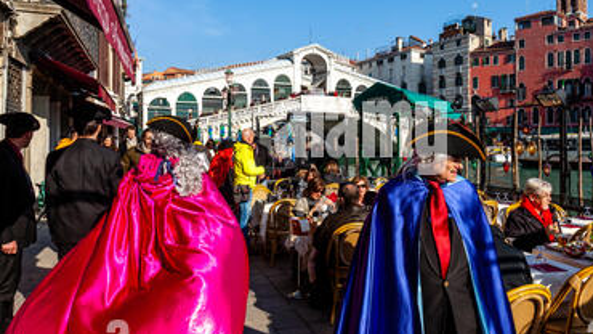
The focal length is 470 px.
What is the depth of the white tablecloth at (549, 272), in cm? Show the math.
Endpoints: (526, 255), (575, 273)
Actual span ≈ 37.0 cm
Span in the image = √((575 − 526)² + (273 − 255)²) = 52 px
Depth = focal length × actual span / span in the image = 470 × 37.0 / 52 = 334.4 cm
